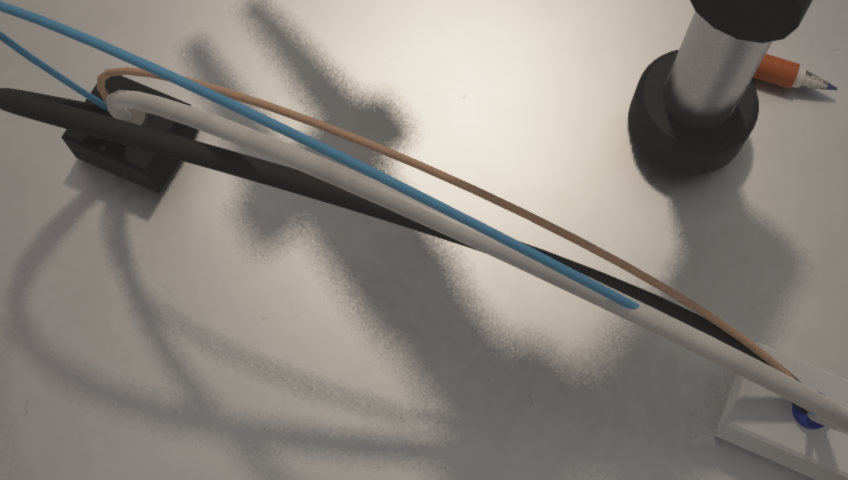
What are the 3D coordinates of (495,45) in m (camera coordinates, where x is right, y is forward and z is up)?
(0.047, 0.666, 0.128)

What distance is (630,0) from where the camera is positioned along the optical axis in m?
0.679

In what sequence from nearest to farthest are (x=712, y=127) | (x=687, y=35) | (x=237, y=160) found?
(x=237, y=160)
(x=687, y=35)
(x=712, y=127)

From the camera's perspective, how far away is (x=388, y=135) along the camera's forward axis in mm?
642

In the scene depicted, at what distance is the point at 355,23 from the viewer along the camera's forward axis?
674 mm

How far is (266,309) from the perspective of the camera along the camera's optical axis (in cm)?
60.0

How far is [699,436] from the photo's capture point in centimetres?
57.0

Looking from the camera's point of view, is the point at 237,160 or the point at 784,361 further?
the point at 784,361

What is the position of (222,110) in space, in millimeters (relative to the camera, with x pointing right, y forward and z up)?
(-129, 650, 83)

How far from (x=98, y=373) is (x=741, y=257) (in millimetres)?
386

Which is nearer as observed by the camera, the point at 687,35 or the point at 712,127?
the point at 687,35

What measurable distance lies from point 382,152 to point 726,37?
188 mm

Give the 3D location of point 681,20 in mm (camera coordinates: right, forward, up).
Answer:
(171, 673, 146)

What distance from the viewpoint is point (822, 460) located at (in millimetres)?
534

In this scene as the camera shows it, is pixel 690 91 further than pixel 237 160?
Yes

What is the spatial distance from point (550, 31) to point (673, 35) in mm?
81

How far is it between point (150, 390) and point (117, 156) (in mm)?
140

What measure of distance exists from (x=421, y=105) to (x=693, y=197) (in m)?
0.180

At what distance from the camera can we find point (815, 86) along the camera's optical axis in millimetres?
642

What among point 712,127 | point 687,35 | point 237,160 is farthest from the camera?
point 712,127

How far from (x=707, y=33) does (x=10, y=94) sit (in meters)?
0.354

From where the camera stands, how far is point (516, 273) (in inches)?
23.89

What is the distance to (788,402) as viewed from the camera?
546mm
